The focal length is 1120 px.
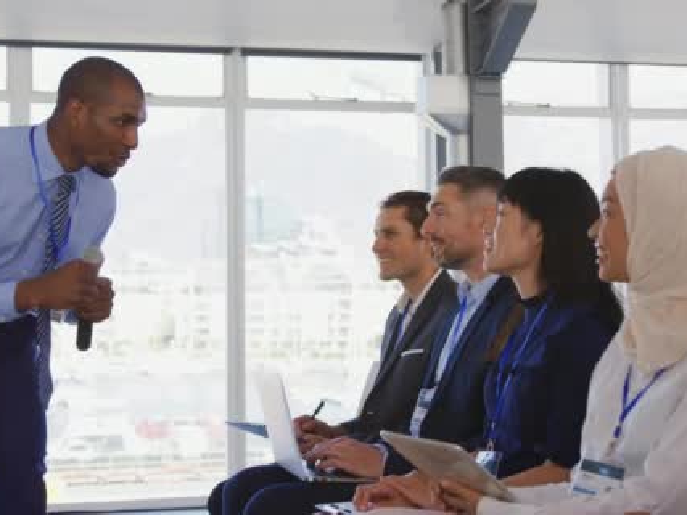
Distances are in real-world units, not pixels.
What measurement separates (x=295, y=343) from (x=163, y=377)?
0.86 meters

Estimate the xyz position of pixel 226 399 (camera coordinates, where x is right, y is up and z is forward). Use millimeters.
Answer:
(-737, -894, 7033)

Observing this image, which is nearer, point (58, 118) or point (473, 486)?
point (473, 486)

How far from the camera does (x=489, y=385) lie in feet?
9.24

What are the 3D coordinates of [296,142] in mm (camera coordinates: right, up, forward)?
(-300, 742, 7211)

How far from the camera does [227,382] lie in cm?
704

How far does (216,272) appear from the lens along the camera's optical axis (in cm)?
708

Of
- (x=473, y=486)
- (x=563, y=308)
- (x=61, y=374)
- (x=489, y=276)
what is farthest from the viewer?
(x=61, y=374)

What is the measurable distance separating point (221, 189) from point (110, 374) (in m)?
1.34

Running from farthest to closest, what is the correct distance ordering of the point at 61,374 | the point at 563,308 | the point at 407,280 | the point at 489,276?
the point at 61,374 > the point at 407,280 > the point at 489,276 > the point at 563,308

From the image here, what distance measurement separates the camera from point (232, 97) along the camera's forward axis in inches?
277

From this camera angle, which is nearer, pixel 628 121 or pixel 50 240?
pixel 50 240

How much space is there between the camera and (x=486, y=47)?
5666 mm

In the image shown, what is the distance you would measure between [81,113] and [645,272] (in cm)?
138

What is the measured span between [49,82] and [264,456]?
8.75ft

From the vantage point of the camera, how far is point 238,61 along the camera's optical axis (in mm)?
7047

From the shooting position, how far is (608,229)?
2187mm

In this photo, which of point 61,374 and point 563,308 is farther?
point 61,374

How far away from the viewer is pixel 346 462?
312cm

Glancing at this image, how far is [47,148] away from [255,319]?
450cm

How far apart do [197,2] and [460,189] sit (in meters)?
2.41

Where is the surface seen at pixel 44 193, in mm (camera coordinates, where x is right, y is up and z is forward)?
(-704, 150, 2646)

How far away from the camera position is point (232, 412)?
7020 mm
